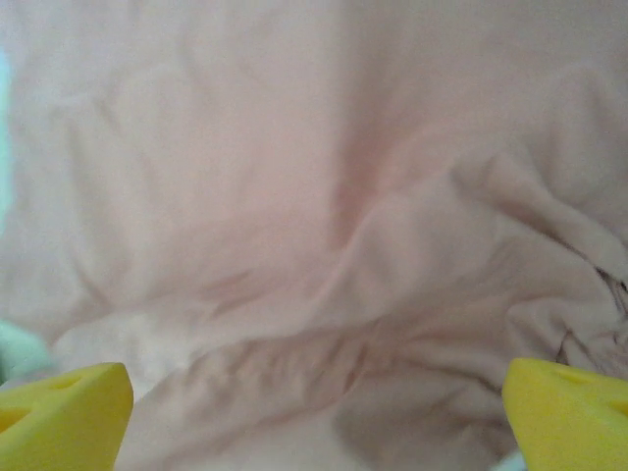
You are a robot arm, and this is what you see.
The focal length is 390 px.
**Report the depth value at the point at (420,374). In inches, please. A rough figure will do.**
Roughly 7 in

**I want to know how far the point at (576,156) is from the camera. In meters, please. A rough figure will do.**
Roughly 0.14 m

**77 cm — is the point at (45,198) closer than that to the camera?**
Yes

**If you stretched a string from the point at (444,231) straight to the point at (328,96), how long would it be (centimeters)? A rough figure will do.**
Roughly 9 cm

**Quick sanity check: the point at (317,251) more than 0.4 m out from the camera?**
No

